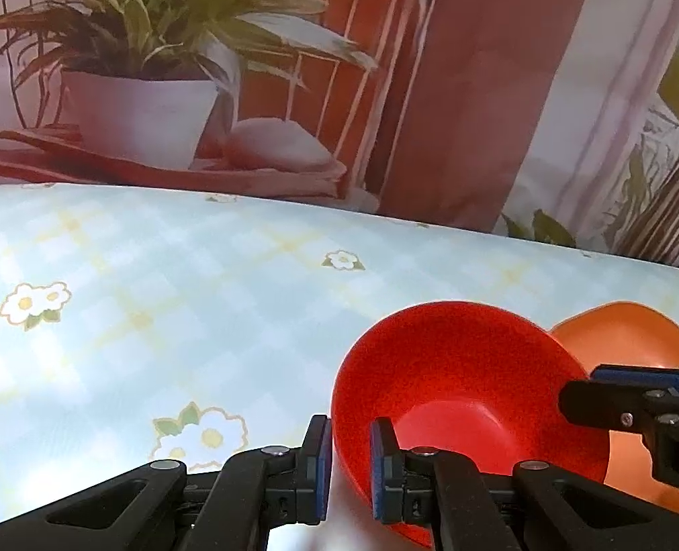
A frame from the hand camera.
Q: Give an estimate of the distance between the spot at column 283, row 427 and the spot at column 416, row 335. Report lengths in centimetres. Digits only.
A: 8.0
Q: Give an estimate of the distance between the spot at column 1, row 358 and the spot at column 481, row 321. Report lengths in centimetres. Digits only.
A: 25.8
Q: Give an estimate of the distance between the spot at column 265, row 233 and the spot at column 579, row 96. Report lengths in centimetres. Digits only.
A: 27.9
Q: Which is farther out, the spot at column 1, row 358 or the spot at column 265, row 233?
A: spot at column 265, row 233
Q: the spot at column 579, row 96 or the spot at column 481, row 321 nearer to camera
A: spot at column 481, row 321
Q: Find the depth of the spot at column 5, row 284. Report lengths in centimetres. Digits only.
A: 27.4
